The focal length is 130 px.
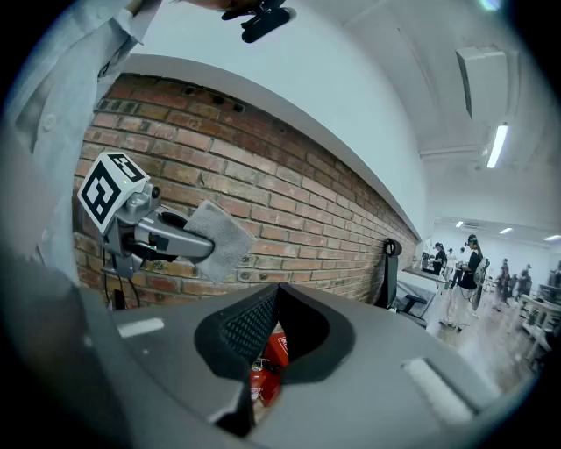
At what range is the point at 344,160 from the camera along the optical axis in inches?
22.73

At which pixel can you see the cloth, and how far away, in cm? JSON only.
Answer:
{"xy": [220, 239], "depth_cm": 17.9}

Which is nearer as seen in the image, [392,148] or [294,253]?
[294,253]

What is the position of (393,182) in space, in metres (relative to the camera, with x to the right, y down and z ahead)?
(0.774, -0.263, 0.740)

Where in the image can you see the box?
(278,345)

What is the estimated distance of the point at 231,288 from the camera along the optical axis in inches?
17.20

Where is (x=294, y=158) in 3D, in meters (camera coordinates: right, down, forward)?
(0.050, -0.257, 0.513)

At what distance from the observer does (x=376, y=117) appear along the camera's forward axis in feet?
1.896

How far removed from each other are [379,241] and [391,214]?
0.365m

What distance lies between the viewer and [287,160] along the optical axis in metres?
0.498

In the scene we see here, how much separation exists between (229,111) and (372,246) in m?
1.260

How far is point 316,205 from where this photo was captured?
0.595 meters

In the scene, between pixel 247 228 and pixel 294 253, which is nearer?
pixel 247 228

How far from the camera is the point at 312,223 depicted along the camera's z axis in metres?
0.594

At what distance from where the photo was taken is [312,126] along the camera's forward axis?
1.352ft

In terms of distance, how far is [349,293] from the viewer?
0.856 m

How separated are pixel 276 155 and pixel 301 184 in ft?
0.512

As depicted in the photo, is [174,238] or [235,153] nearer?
[174,238]

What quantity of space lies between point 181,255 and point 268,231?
1.162 ft
